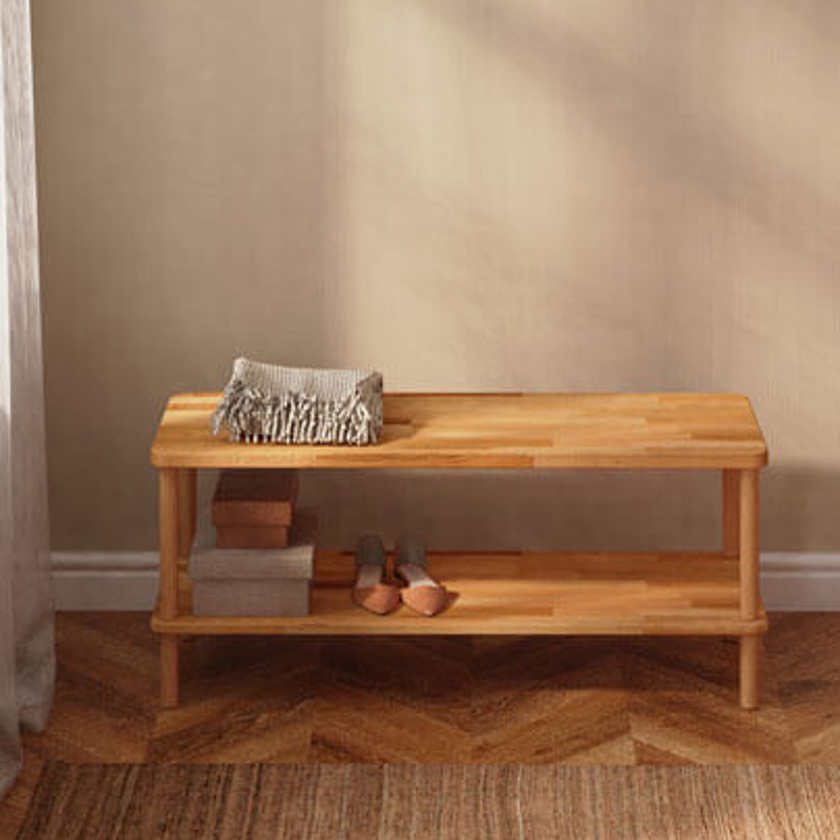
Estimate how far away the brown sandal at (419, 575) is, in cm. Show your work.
Opposite edges: (397, 544), (441, 614)
Physical size ~ 14.9 cm
Size in pixels = sqrt((441 - 397)**2 + (614 - 544)**2) = 83 px
Focal length ~ 1620 px
Depth = focal length * physical size / size in pixels = 1620 * 14.9 / 83 = 290.8 cm
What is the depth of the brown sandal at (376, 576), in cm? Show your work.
Opposite edges: (361, 539), (385, 616)
Physical size ~ 14.5 cm
Size in pixels = sqrt((385 - 361)**2 + (616 - 539)**2) = 81 px
Depth = focal length * physical size / size in pixels = 1620 * 14.5 / 81 = 290.0 cm
